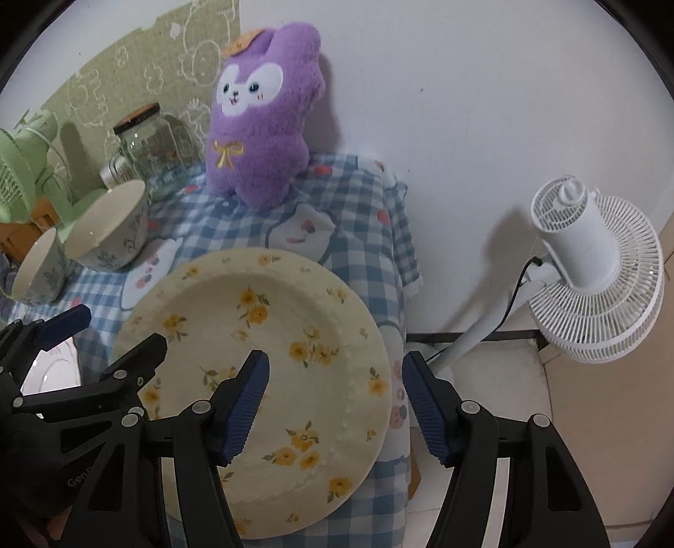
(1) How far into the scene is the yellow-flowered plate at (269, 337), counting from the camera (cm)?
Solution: 18.1
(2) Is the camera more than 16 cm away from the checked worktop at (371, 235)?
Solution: Yes
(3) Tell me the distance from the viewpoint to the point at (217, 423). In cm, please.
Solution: 6.8
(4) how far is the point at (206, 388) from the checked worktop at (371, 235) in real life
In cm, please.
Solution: 19.3
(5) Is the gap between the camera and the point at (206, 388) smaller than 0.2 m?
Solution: Yes
